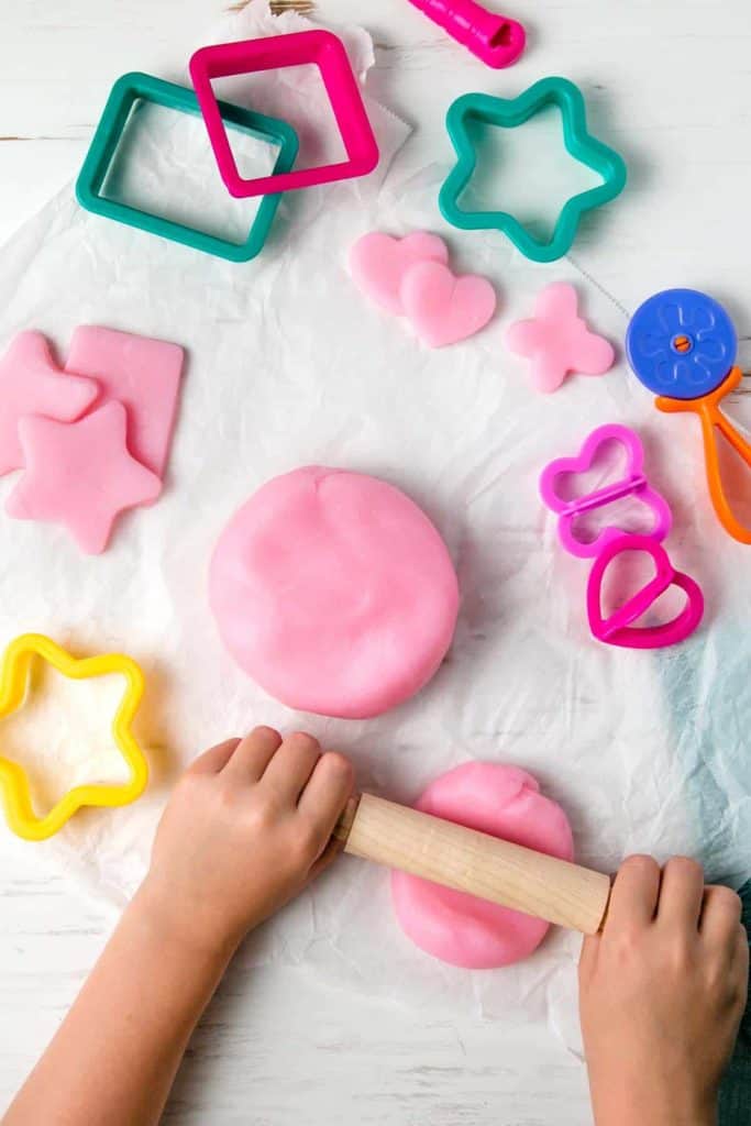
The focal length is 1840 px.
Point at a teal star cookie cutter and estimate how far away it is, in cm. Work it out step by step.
Pixel: (510, 121)
Opposite edges: (448, 128), (611, 199)
Apparent size = sqrt((611 - 448)**2 + (199 - 128)**2) = 178 px
Real size ~ 7.6 cm
Depth = focal length * real size / apparent size = 1840 * 7.6 / 178 = 78.6 cm
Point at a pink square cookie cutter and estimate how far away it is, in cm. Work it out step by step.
Pixel: (274, 59)
Opposite edges: (195, 53), (377, 156)
Apparent size = sqrt((377 - 195)**2 + (156 - 53)**2) = 209 px
Real size ~ 8.7 cm
Depth = focal length * real size / apparent size = 1840 * 8.7 / 209 = 76.6 cm
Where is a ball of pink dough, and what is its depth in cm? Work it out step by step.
Pixel: (333, 593)
Opposite edges: (250, 500), (419, 687)
Apparent size = sqrt((419 - 250)**2 + (687 - 500)**2) = 252 px
Real size ~ 10.1 cm
Depth = focal length * real size / apparent size = 1840 * 10.1 / 252 = 73.7 cm
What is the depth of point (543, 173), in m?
0.79
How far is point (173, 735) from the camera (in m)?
0.76
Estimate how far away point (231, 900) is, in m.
0.72
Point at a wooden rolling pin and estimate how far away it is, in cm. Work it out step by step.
Pixel: (474, 863)
Opposite edges: (341, 816), (607, 906)
Apparent size = sqrt((607 - 341)**2 + (906 - 816)**2) = 281 px
Real size ~ 10.9 cm
Depth = focal length * real size / apparent size = 1840 * 10.9 / 281 = 71.4 cm
